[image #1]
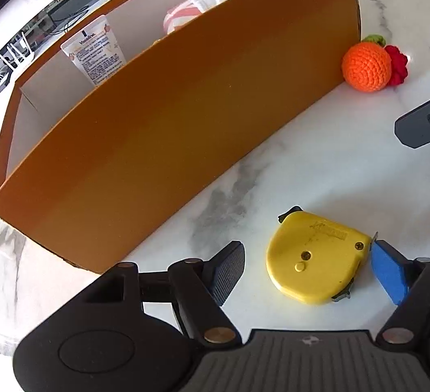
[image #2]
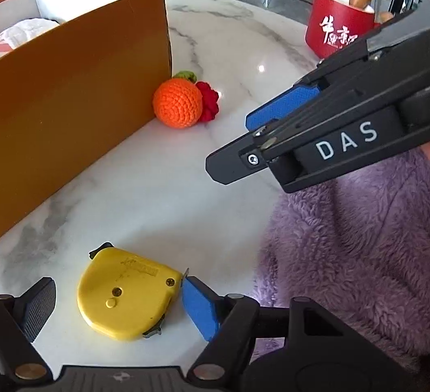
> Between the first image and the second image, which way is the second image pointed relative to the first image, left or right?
Right.
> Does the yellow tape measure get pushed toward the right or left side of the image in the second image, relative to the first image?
Left.
